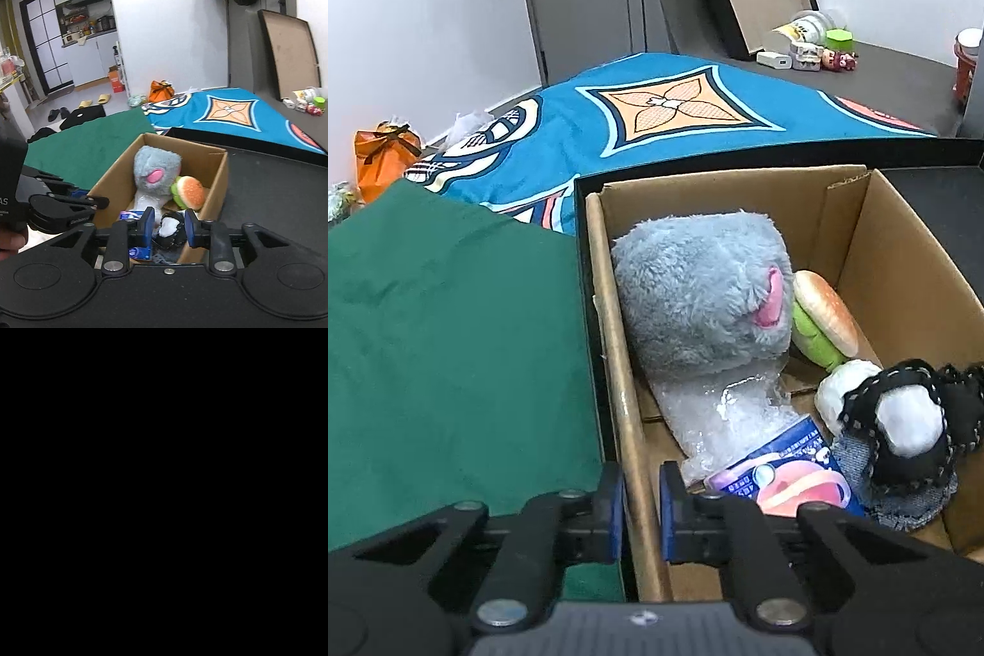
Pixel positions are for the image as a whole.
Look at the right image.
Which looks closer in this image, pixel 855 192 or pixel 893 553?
pixel 893 553

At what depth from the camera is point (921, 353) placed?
20.9 centimetres

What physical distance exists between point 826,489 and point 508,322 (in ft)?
0.745

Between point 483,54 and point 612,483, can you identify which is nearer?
point 612,483

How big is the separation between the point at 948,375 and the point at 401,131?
1.291m

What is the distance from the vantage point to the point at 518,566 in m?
0.067

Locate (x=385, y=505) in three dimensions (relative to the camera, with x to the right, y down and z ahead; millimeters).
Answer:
(-155, 100, 228)

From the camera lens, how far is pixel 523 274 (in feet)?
1.112

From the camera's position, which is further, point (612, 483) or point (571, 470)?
point (571, 470)

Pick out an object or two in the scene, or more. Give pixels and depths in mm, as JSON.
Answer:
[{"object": "plush toy", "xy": [700, 297], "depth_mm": 181}, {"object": "cloth", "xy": [361, 348], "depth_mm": 308}, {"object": "small doll", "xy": [905, 418], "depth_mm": 168}, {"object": "burger toy", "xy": [825, 319], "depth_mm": 214}, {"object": "cardboard box", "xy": [873, 290], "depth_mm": 248}]

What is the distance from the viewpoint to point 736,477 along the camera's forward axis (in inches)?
6.90

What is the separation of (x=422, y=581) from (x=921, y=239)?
8.91 inches

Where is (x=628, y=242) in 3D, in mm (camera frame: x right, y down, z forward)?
(-12, -38, 208)

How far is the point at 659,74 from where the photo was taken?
21.62 inches

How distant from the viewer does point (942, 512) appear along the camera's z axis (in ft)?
0.622

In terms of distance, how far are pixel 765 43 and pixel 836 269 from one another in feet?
1.964

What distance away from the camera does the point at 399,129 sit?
1040 millimetres

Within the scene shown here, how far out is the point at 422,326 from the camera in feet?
1.038
